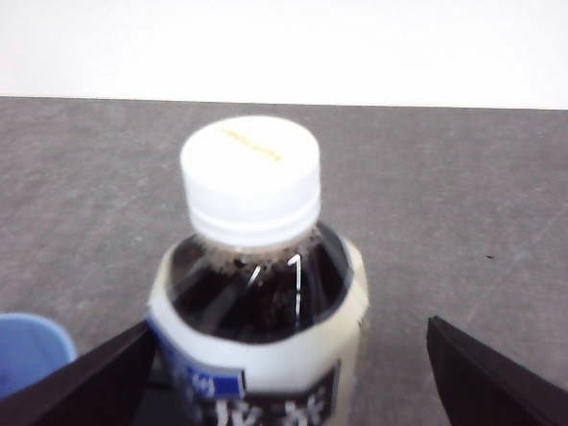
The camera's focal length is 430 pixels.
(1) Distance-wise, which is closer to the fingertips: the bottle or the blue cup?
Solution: the bottle
